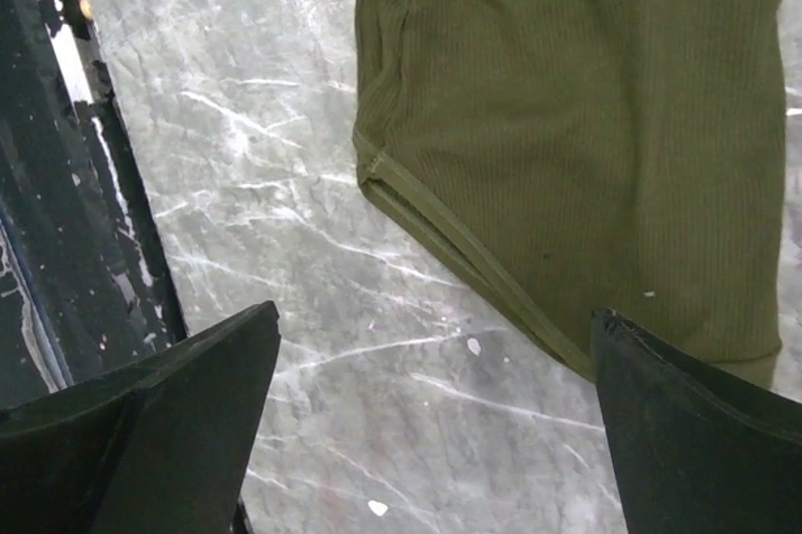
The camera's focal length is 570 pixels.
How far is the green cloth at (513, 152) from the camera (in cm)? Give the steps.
True size ~ 15.6 cm
Edges: (355, 147), (784, 161)
Apparent size = sqrt((784 - 355)**2 + (161 - 147)**2) = 429 px
Distance from the camera = focal length * true size / apparent size = 570 * 15.6 / 429 = 20.7 cm
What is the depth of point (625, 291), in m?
0.218
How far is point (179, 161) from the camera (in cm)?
24.0
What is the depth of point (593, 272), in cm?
21.8
